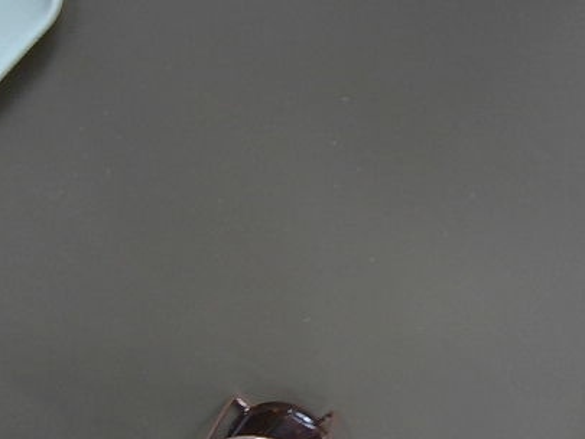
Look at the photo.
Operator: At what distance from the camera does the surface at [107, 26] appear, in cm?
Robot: It's about 34.0 centimetres away.
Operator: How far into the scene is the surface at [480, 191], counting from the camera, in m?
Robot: Roughly 0.341 metres.
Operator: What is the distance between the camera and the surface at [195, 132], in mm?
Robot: It's roughly 352 millimetres from the lens.
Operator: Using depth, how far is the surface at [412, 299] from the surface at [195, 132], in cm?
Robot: Looks like 14.8 centimetres.
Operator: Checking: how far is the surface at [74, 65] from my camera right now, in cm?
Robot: It's 34.9 centimetres away.
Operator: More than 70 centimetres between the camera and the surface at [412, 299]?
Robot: nope
